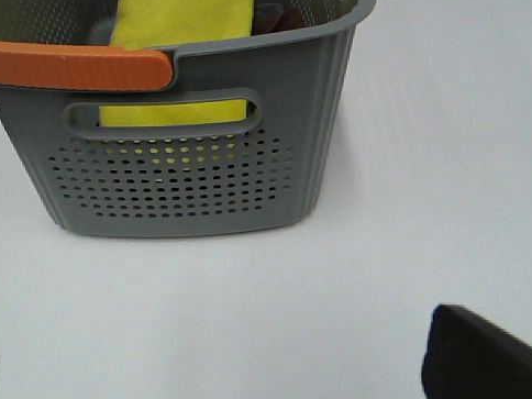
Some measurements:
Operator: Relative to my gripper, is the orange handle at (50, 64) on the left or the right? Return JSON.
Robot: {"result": "left"}
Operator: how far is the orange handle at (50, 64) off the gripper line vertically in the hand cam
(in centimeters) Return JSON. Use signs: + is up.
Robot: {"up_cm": 3.7}
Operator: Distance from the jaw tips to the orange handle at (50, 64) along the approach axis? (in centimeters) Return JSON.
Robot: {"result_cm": 19.4}
